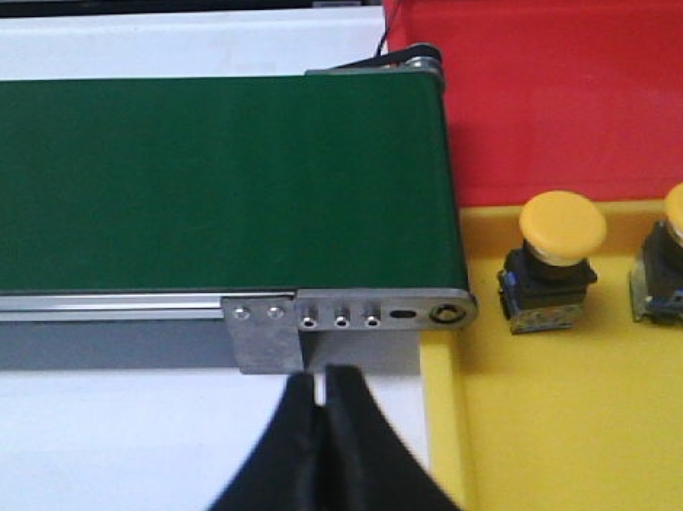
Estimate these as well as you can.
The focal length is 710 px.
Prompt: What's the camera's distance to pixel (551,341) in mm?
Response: 377 mm

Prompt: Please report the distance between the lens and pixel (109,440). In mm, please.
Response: 350 mm

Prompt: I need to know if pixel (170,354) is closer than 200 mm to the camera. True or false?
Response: false

